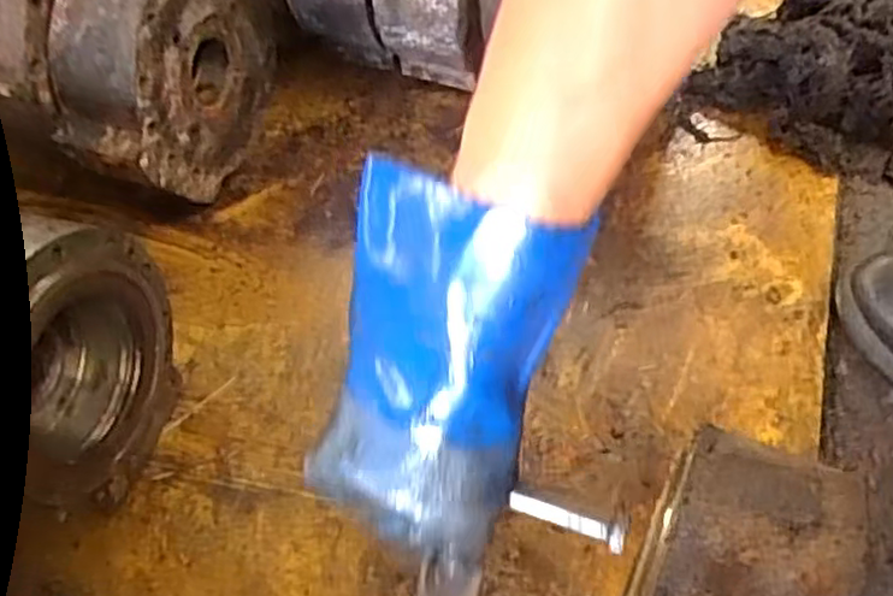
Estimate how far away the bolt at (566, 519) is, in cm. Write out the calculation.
Edge pixels: (510, 495), (624, 543)
Real size ≈ 6.0 cm
Size in pixels = sqrt((624 - 510)^2 + (543 - 495)^2) = 124 px
Focal length ≈ 780 px
Distance from the camera = focal length * real size / size in pixels = 780 * 6.0 / 124 = 37.7 cm
